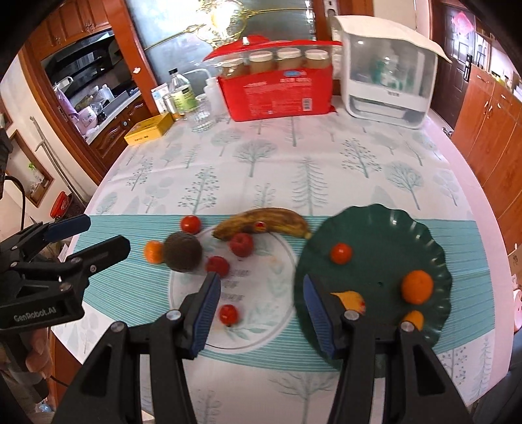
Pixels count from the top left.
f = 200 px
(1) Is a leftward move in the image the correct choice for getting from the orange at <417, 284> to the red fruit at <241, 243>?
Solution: yes
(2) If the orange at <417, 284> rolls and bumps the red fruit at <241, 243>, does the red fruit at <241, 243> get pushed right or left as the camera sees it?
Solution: left
